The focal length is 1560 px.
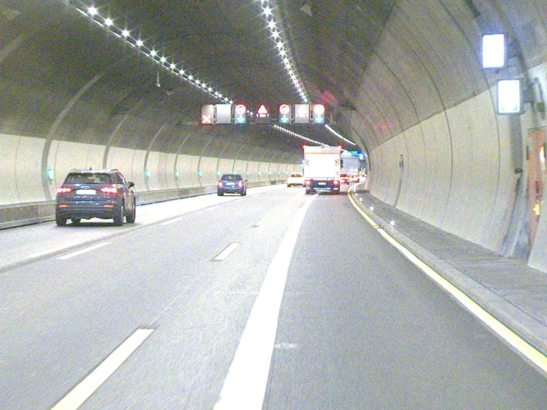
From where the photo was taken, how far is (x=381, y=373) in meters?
12.1

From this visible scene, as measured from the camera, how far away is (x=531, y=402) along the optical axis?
1057cm

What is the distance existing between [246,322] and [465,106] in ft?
74.3

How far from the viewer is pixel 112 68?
73979mm

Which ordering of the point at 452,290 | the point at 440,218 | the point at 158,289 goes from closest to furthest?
the point at 158,289, the point at 452,290, the point at 440,218

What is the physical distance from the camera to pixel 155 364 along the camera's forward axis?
11898 mm

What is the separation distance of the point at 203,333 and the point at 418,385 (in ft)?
12.0

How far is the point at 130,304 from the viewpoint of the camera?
1703 cm

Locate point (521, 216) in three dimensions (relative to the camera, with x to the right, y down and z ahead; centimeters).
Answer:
(420, 20, 2639)

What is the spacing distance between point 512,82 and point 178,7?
36.7 metres

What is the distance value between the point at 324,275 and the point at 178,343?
9.86 m

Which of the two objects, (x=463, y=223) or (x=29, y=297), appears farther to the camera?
(x=463, y=223)

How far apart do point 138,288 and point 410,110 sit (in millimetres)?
40269

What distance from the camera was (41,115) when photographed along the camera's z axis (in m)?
68.8

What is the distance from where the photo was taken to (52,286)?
62.7 ft

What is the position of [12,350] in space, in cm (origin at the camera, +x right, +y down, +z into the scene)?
(-207, 115, 1246)

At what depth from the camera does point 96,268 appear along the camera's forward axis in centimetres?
2291

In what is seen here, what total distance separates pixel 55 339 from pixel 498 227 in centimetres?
1774

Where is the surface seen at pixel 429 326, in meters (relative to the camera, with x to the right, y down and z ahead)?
(1.57, 1.22, 15.80)

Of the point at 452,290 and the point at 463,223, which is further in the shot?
the point at 463,223

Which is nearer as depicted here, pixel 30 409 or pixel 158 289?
pixel 30 409

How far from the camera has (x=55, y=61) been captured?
62789 millimetres

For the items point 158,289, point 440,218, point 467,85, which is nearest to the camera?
point 158,289
